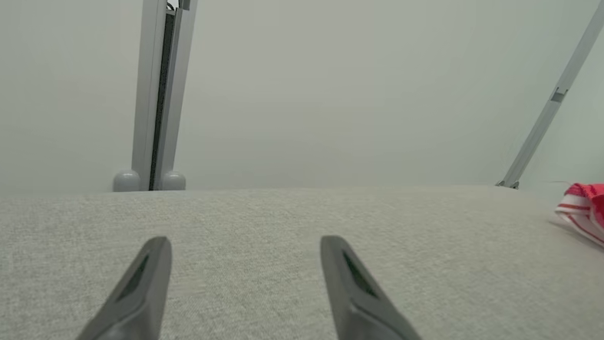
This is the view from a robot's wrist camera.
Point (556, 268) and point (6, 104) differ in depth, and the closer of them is point (556, 268).
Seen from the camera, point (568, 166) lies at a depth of 119.8 centimetres.
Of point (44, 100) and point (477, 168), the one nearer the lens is point (44, 100).
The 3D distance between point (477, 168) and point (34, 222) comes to 106.3 centimetres.
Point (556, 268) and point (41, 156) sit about 56.1 centimetres from each other.
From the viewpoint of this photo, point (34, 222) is 17.9 centimetres away.
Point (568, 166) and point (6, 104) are 138.6 centimetres apart.
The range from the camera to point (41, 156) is 45.4 centimetres.
